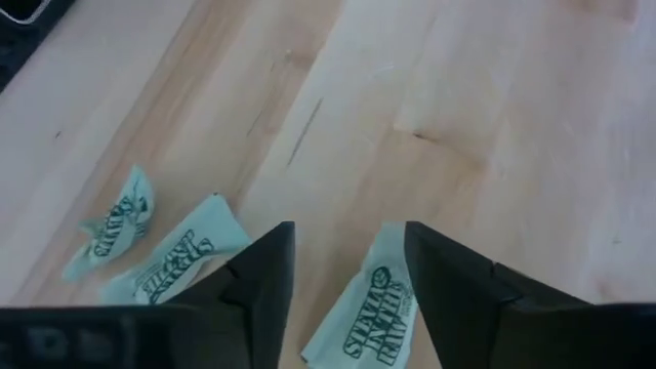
Suppose the gripper picks items starting from the bottom of the frame and working up. Which of the green-white packet @ (361, 339) or the pale green packet @ (115, 231) does it pick first? the green-white packet
If a visual-servo error is the green-white packet @ (361, 339)'s pixel position minus the pale green packet @ (115, 231)'s, does the x part of that error point right or left? right
Consider two statements: the green-white packet @ (361, 339) is to the right of the pale green packet @ (115, 231), and the green-white packet @ (361, 339) is to the left of the pale green packet @ (115, 231). Which statement fails, the second claim or the first claim? the second claim
